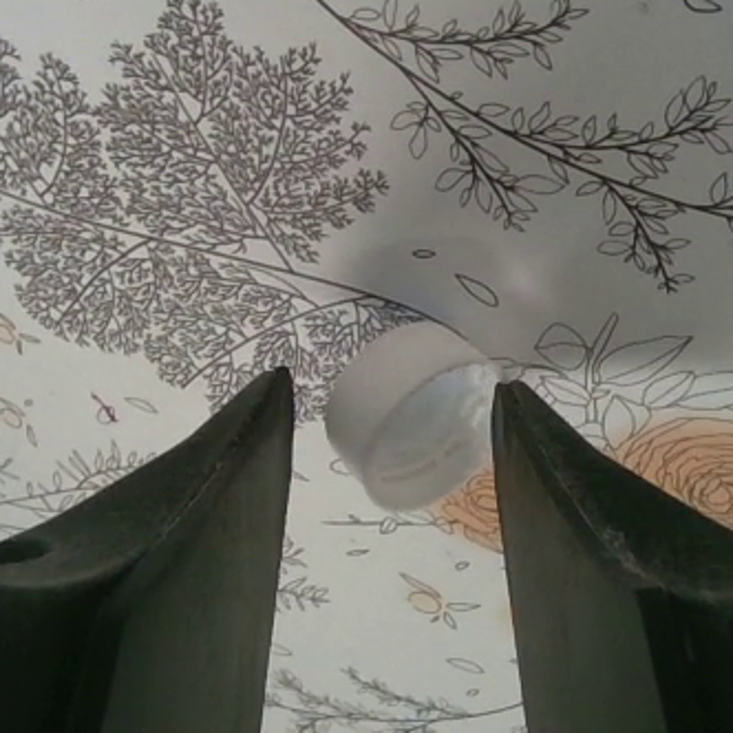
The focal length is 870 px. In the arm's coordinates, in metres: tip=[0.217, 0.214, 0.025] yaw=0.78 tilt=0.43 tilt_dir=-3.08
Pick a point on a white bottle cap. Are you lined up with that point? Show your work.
White bottle cap: at (411, 418)
Where the gripper would land: (391, 392)
Offset right in the picture ≈ 0.004 m
Offset up in the picture ≈ -0.004 m
Picture right, in the arm's axes = (cos(yaw), sin(yaw)) = (cos(0.78), sin(0.78)) = (0.711, 0.703)
Picture up, in the arm's axes = (-sin(yaw), cos(yaw)) = (-0.703, 0.711)
Move = offset right × picture right + offset up × picture up = 0.004 × (0.711, 0.703) + (-0.004) × (-0.703, 0.711) = (0.006, 0.000) m
Target = tip + move = (0.217, 0.214) + (0.006, 0.000) = (0.223, 0.214) m
Length of the move = √(0.006² + 0.000²) = 0.006 m
Lined up (within 0.02 m)? 0.006 < 0.02, so yes
